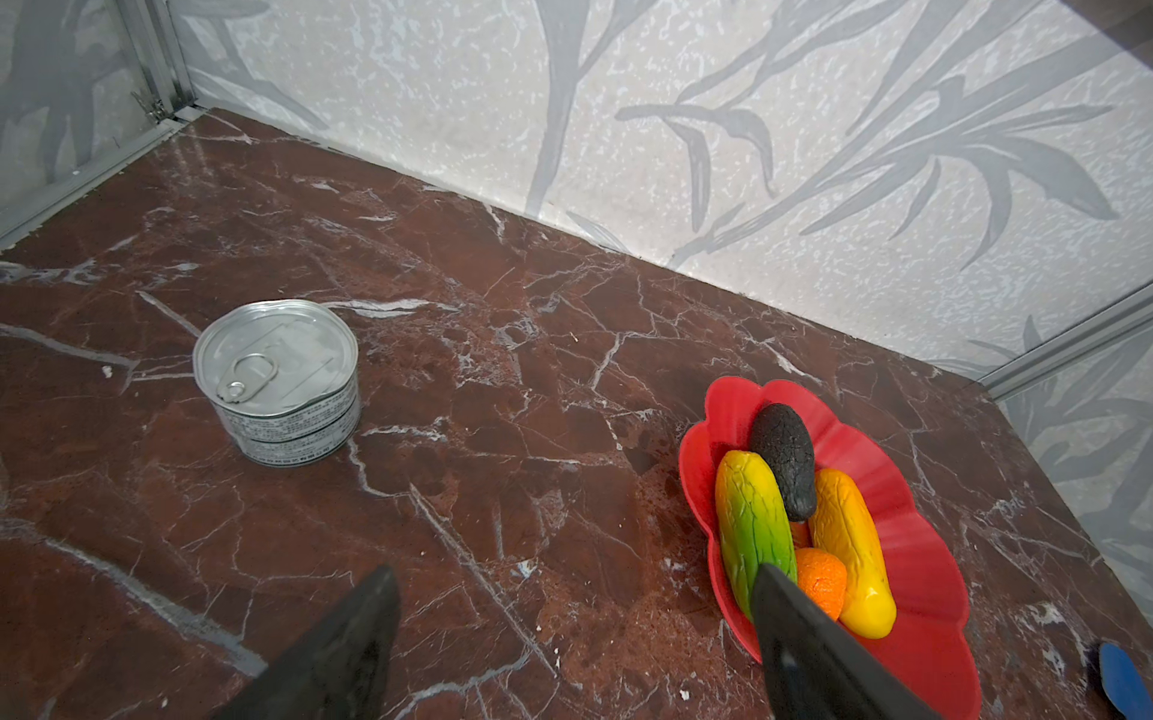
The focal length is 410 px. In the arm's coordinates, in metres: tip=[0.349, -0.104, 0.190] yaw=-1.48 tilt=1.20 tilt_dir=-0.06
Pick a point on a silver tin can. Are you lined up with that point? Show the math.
Silver tin can: pixel (278, 381)
Where the gripper would land if lowered straight down: (453, 674)
Offset right in the image ≈ -0.123 m
Offset up in the image ≈ 0.115 m
Image right, in the arm's axes = (cos(yaw), sin(yaw)) = (cos(-1.48), sin(-1.48)) = (0.091, -0.996)
Image up, in the arm's axes = (-sin(yaw), cos(yaw)) = (0.996, 0.091)
Move = offset right × image right + offset up × image up = -0.123 × (0.091, -0.996) + 0.115 × (0.996, 0.091) = (0.103, 0.133) m
New position = tip + move = (0.349, -0.104) + (0.103, 0.133) = (0.452, 0.029) m
Length of the move = √(0.103² + 0.133²) = 0.168 m
Lined up (within 0.02 m)? 0.168 ≥ 0.02, so no
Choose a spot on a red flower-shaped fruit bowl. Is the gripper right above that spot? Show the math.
Red flower-shaped fruit bowl: pixel (922, 561)
Where the gripper would land if lowered straight down: (453, 674)
Offset right in the image ≈ 0.367 m
Offset up in the image ≈ 0.076 m
Image right, in the arm's axes = (cos(yaw), sin(yaw)) = (cos(-1.48), sin(-1.48)) = (0.091, -0.996)
Image up, in the arm's axes = (-sin(yaw), cos(yaw)) = (0.996, 0.091)
Move = offset right × image right + offset up × image up = 0.367 × (0.091, -0.996) + 0.076 × (0.996, 0.091) = (0.109, -0.359) m
New position = tip + move = (0.349, -0.104) + (0.109, -0.359) = (0.458, -0.463) m
Length of the move = √(0.109² + (-0.359)²) = 0.375 m
Lined up (within 0.02 m)? 0.375 ≥ 0.02, so no
